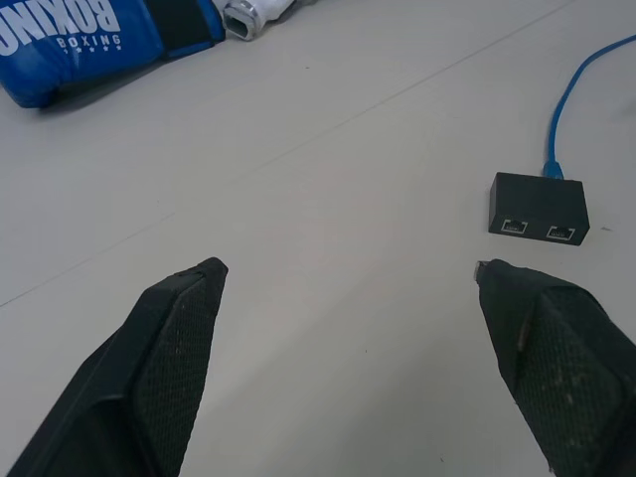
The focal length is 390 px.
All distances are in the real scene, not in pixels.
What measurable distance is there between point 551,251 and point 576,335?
205 millimetres

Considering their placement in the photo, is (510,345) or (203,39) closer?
(510,345)

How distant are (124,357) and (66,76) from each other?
483 mm

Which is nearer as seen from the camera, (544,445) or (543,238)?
(544,445)

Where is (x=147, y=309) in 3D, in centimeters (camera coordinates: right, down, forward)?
(-3.1, 1.3, 7.1)

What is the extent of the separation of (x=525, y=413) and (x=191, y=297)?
0.07 metres

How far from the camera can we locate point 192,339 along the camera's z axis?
7.8 cm

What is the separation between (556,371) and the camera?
6.7 cm

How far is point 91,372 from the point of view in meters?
0.06

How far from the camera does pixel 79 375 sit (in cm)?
6.0

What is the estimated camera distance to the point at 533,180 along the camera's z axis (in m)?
0.26

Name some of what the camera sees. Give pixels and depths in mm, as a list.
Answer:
- box (541, 205): 243 mm

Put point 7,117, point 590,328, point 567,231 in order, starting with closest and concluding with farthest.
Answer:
point 590,328 → point 567,231 → point 7,117

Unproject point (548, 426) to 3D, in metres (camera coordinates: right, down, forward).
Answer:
(0.042, 0.034, 0.070)

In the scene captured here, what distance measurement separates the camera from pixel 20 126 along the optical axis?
0.44m

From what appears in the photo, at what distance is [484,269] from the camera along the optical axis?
9.9cm

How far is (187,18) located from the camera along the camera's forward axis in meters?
0.49

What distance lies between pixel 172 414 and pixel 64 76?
486mm
